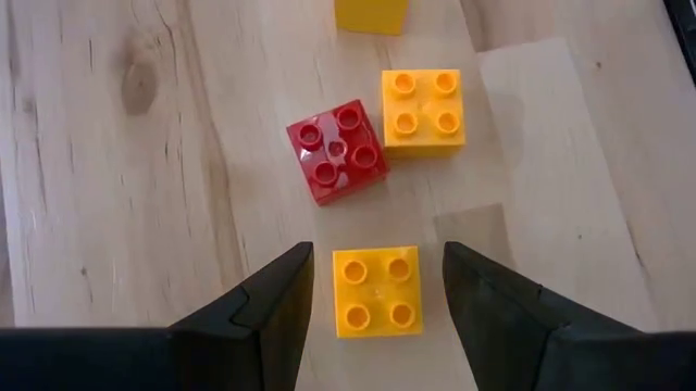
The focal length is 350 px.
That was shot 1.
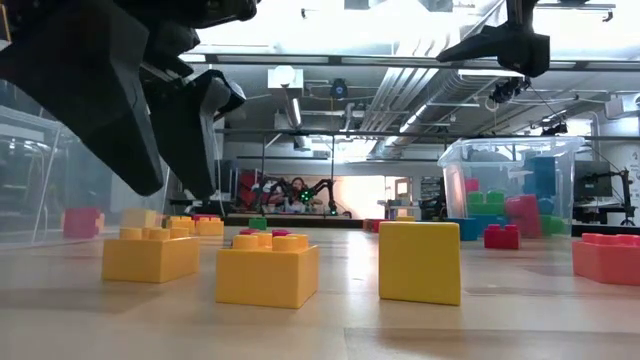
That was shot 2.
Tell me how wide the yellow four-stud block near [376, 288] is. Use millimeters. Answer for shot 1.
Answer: 31 millimetres
